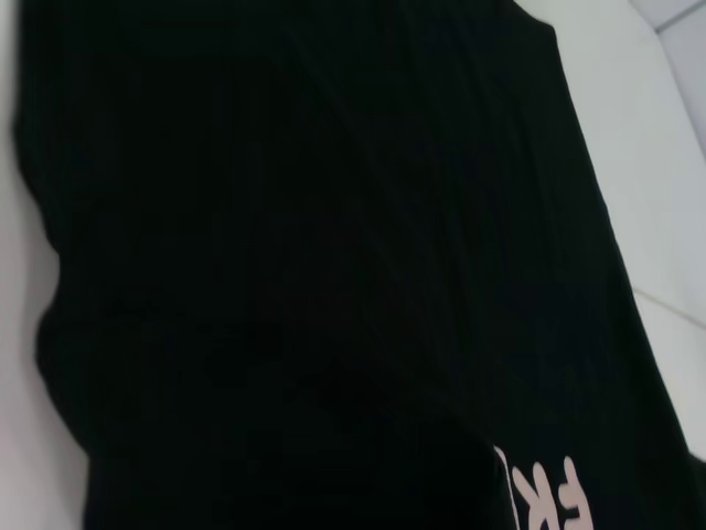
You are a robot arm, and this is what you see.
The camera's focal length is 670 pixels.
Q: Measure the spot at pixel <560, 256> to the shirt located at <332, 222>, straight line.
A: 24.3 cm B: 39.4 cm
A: A
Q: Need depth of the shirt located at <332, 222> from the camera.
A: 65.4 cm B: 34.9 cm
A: B
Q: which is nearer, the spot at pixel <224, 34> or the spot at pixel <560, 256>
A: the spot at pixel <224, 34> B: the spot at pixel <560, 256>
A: A
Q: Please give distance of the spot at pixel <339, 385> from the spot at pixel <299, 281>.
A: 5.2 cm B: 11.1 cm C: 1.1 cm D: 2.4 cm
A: A
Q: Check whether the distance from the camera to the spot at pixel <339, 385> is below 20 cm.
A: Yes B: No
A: B
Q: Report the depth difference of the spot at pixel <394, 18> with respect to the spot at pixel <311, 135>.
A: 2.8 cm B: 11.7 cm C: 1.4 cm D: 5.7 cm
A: B
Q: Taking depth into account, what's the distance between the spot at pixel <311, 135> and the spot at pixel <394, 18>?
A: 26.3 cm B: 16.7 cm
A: B
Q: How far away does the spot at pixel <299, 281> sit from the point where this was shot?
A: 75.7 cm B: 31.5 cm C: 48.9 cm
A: B
